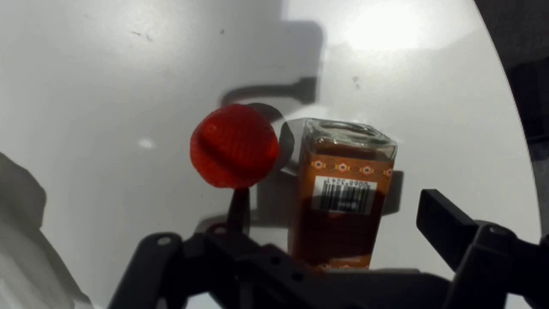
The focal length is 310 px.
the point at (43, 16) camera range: 16.8 centimetres
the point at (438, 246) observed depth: 14.1 centimetres
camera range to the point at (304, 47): 17.4 centimetres
